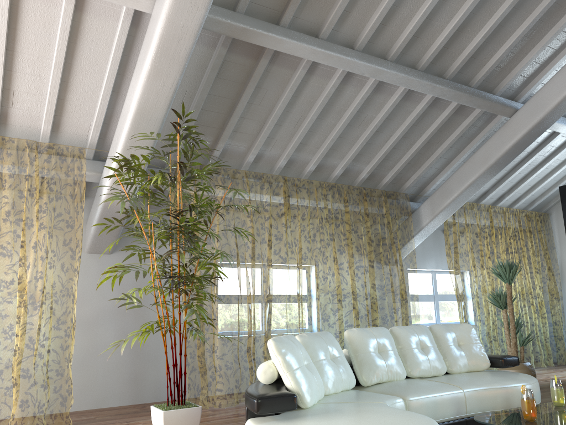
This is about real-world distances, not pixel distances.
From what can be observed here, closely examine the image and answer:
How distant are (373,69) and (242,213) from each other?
6814mm

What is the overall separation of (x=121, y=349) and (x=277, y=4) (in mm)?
3071

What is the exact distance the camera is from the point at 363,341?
3.74 m

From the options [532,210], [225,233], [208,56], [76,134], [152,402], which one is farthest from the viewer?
[225,233]

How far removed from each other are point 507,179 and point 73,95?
621cm

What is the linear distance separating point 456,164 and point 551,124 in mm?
1368

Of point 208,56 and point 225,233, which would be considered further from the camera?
point 225,233

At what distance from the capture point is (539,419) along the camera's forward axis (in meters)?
2.73

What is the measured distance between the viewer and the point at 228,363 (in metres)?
9.88

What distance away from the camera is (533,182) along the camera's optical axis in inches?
313

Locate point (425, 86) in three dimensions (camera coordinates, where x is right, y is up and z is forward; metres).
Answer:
(1.50, 1.32, 5.15)

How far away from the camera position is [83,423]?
446 centimetres

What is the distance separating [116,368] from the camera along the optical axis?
212 inches

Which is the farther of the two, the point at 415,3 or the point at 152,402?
the point at 152,402

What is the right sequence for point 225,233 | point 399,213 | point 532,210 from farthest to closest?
point 399,213 → point 225,233 → point 532,210

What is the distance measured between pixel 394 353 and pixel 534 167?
5.15 meters

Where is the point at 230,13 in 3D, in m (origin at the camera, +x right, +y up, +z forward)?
(-0.44, 1.64, 4.05)

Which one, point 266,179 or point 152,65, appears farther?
point 266,179

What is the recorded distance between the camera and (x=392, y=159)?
6471 mm

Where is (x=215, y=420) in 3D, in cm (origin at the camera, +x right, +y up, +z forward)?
(-61, -188, 443)

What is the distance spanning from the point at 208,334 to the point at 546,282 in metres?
10.3

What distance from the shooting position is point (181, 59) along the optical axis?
148 inches

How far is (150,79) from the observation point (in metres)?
3.84
